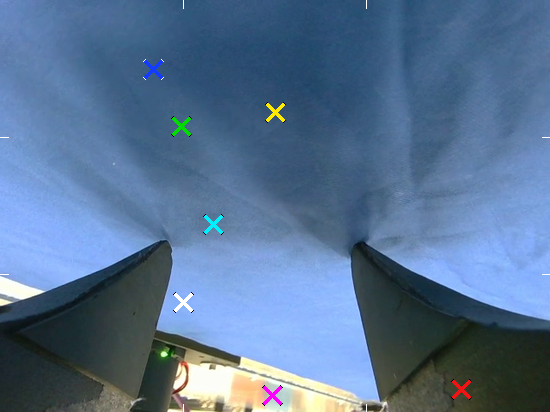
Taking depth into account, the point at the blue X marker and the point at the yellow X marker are 34 mm apart.
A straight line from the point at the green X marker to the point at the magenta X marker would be 672 mm long.
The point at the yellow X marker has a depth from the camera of 94 mm.
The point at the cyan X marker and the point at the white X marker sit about 117 mm from each other.
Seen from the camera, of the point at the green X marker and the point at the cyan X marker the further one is the point at the cyan X marker.
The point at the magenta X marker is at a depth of 650 mm.
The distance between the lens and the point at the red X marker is 63 mm.
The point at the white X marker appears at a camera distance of 239 mm.
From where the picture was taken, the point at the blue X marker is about 87 mm away.
